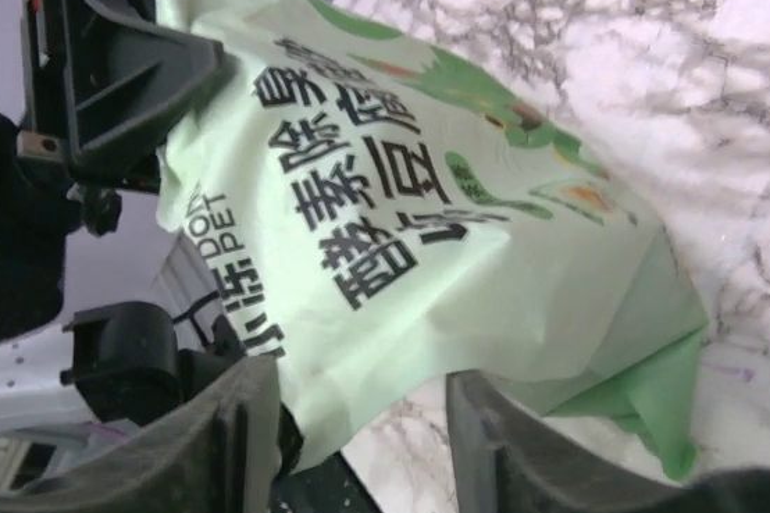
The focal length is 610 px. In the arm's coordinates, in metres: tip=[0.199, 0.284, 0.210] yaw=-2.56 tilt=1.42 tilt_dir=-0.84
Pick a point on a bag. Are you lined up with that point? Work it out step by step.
Bag: at (348, 111)
Going straight down, the gripper lands at: (395, 380)
Gap right in the image ≈ -0.006 m
Gap up in the image ≈ 0.089 m
Image right, in the arm's axes = (cos(yaw), sin(yaw)) = (cos(-2.56), sin(-2.56)) = (-0.836, -0.549)
Image up, in the arm's axes = (-sin(yaw), cos(yaw)) = (0.549, -0.836)
Move = gap right * image right + gap up * image up = -0.006 * (-0.836, -0.549) + 0.089 * (0.549, -0.836) = (0.054, -0.071) m
Goal = tip + move = (0.199, 0.284) + (0.054, -0.071) = (0.253, 0.213) m
Distance to move = sqrt(0.054^2 + (-0.071)^2) = 0.089 m
Lined up (within 0.02 m)? 0.089 >= 0.02, so no
